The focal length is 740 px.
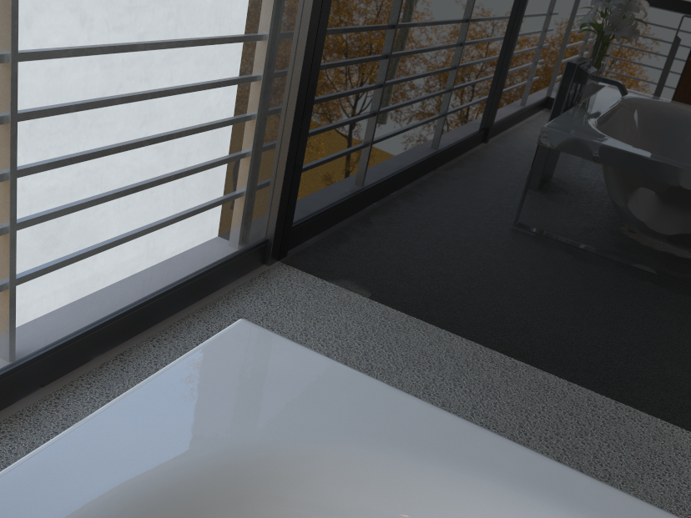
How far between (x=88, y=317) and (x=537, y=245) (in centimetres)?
339

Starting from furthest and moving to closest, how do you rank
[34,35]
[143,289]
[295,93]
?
[143,289]
[34,35]
[295,93]

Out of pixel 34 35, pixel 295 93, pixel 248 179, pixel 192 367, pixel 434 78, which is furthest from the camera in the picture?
pixel 248 179

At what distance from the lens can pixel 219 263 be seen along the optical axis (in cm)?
238

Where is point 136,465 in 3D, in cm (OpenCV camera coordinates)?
(-27, 26, 94)

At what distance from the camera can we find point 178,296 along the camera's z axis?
2.23 m

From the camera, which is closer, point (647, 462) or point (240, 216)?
point (647, 462)

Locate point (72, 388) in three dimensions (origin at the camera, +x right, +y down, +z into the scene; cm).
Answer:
(-68, 32, 184)

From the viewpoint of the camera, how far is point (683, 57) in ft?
6.30

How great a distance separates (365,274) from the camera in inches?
101

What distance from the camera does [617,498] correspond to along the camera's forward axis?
107cm

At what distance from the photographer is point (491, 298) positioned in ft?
7.77

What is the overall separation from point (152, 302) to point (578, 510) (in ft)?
4.64

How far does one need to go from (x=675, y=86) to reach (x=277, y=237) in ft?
4.46

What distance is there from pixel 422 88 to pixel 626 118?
599mm

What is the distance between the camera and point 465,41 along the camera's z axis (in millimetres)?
2162

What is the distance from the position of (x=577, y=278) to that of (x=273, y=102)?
4.33 m

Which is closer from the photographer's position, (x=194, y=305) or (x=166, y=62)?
(x=194, y=305)

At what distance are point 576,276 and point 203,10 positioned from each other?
2.30m

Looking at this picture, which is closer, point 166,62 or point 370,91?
point 370,91

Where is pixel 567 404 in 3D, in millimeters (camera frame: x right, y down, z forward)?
(661, 434, 2211)

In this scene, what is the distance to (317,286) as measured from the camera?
259 cm

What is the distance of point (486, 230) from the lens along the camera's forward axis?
2.31 m
